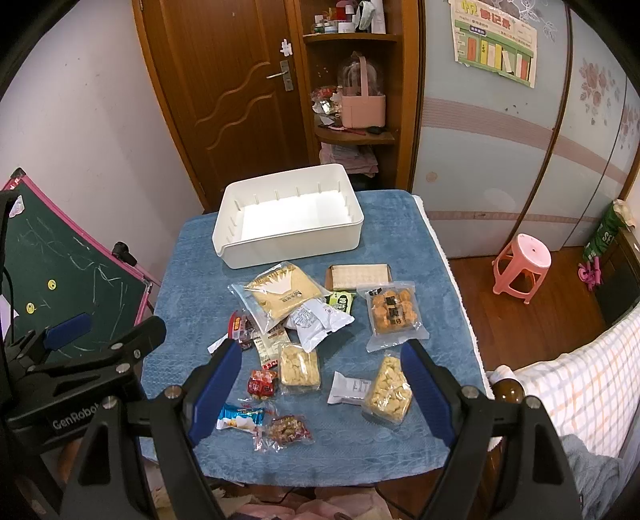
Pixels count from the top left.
Prompt: Looking at this photo, is the blue-white candy near (239, 415) farther from the camera than the large yellow bag near (282, 294)?
Response: no

Prompt: i need the depth for the brown box near (357, 276)
Response: It's about 0.466 m away.

Prompt: Which would the camera see as farther away: the white pouch near (317, 322) or the white bin near (291, 244)?
Response: Farther: the white bin

Prompt: The spot at pixel (241, 442) — depth?
Response: I'd estimate 0.314 m.

Prompt: Based on this photo, what's the distance between the blue-white candy near (239, 415) and the large yellow bag near (282, 294)?
Response: ~0.222 m

